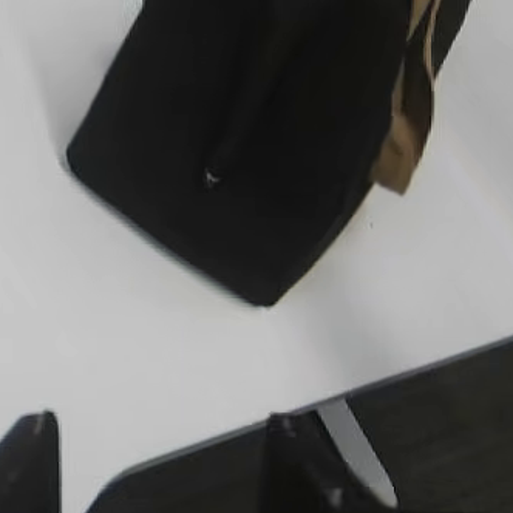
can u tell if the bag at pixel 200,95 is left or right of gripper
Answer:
right
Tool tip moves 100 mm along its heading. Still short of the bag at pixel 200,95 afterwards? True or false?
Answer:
true
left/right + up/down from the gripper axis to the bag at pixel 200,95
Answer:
right 19 mm; up 25 mm
